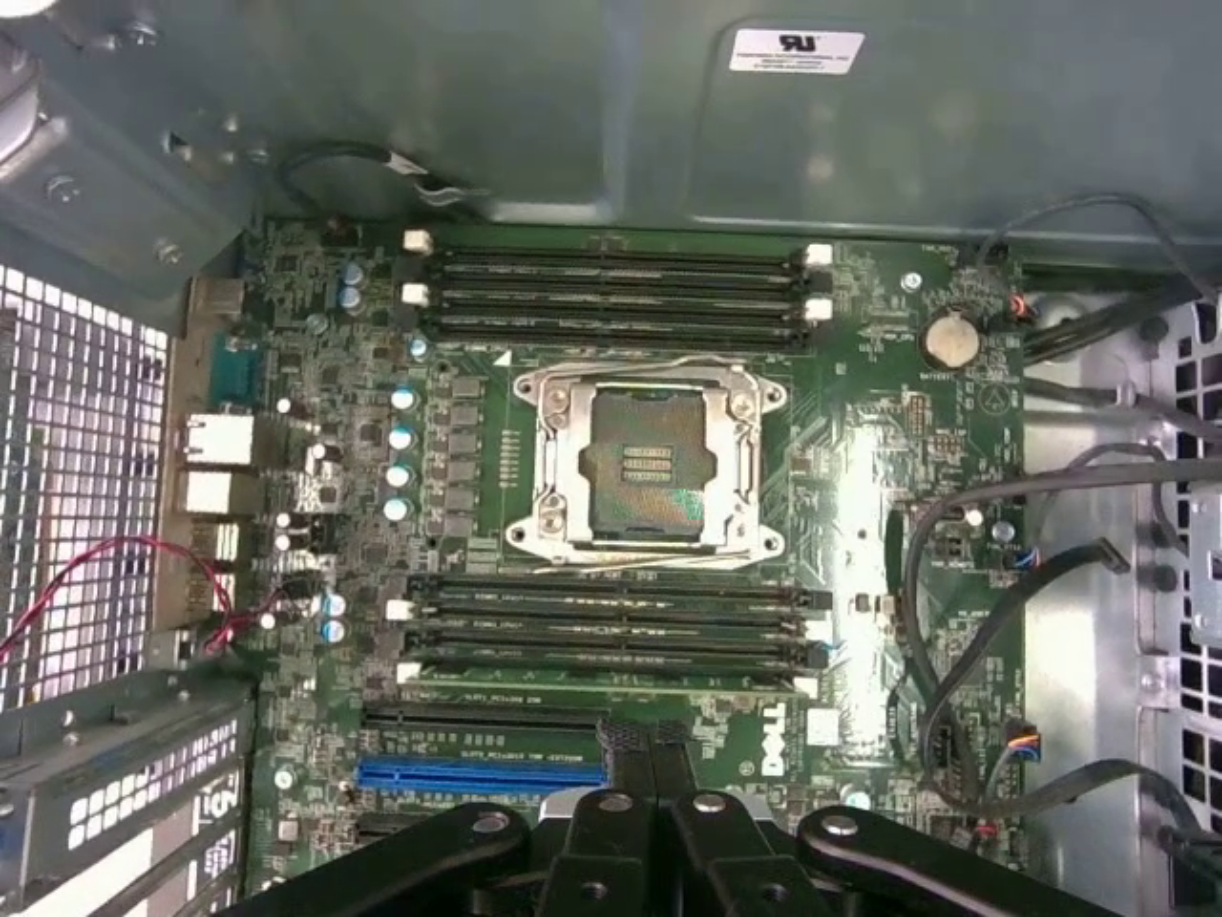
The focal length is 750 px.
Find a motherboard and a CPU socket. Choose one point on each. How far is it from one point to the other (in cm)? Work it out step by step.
Motherboard: at (592, 476), depth: about 28.3 cm
CPU socket: at (646, 447), depth: about 28.3 cm
Offset across the image: about 2.3 cm
Depth offset = 28.3 - 28.3 = 0.0 cm
Distance = sqrt(offset across the image^2 + depth offset^2) = sqrt(2.3^2 + 0.0^2) = 2.3 cm
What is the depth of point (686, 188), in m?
0.26
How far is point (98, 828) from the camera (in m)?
0.19
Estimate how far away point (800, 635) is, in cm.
27.6
